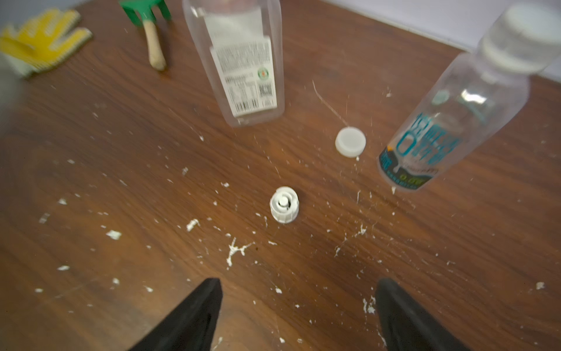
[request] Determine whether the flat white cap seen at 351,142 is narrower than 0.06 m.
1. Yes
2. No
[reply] 1.
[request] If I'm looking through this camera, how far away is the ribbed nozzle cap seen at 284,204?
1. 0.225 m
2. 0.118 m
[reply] 1.
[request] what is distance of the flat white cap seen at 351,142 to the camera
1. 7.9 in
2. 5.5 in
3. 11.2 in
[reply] 3.
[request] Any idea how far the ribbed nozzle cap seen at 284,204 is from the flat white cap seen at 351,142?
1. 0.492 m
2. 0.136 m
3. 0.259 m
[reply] 2.
